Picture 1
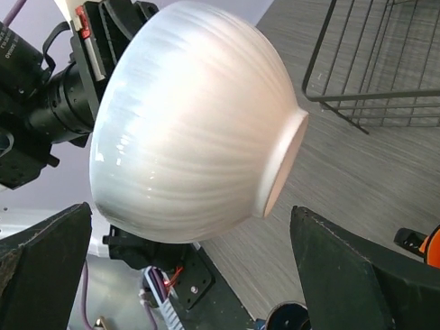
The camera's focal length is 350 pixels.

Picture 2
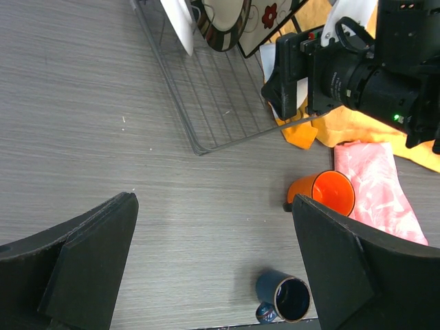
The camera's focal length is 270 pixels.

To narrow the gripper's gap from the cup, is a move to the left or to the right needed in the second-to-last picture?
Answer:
right
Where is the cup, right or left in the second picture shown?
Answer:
right
